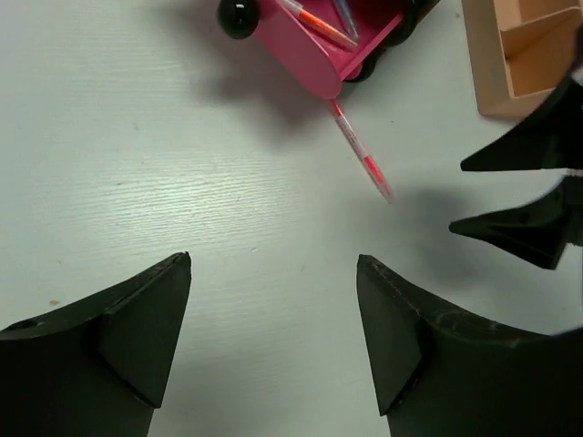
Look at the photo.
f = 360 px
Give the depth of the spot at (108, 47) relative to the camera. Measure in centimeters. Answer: 30 cm
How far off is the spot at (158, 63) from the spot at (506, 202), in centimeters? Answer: 40 cm
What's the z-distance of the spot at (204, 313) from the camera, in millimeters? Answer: 295 mm
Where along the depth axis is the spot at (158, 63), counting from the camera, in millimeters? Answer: 315 mm
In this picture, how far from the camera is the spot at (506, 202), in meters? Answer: 0.42 m
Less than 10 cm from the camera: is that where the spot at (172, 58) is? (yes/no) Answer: No
